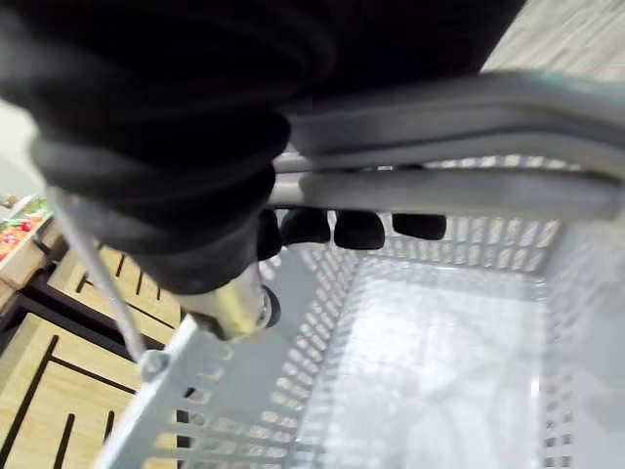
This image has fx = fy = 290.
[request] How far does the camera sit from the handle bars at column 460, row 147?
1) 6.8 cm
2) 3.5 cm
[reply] 1
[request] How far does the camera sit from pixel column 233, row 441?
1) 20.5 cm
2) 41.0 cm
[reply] 1
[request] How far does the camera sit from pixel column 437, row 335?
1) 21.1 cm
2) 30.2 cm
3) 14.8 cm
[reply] 2
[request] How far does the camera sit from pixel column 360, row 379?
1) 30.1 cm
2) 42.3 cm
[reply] 1
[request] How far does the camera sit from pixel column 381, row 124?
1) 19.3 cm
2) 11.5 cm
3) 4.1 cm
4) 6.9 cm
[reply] 4
